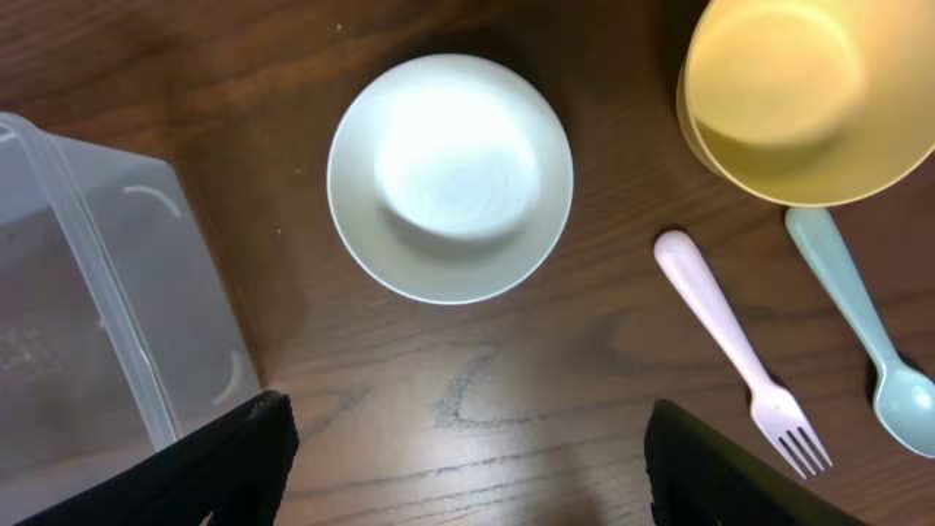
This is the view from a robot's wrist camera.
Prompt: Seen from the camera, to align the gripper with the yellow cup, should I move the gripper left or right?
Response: right

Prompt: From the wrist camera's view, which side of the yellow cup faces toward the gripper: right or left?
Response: left

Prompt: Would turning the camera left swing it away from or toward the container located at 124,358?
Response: toward

